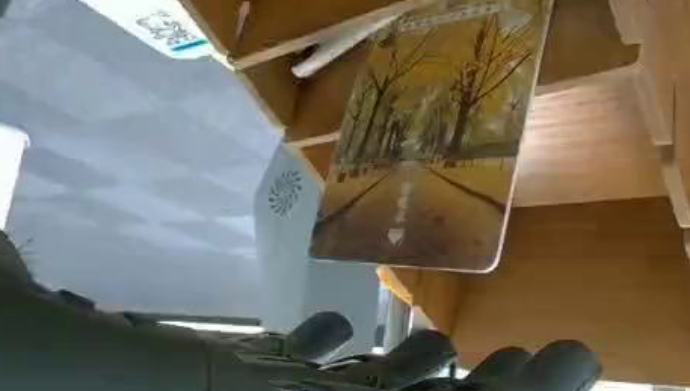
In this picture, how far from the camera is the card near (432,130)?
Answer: About 14.6 cm
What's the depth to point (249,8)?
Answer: About 17.4 cm
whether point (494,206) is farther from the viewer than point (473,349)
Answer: No
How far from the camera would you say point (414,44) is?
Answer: About 16.1 cm
